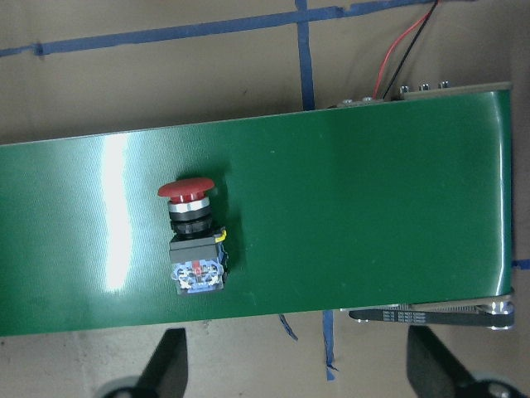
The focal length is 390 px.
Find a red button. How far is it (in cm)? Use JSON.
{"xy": [183, 191], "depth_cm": 25.6}
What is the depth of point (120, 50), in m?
0.34
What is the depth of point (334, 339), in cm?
37.6
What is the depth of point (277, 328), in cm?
37.6
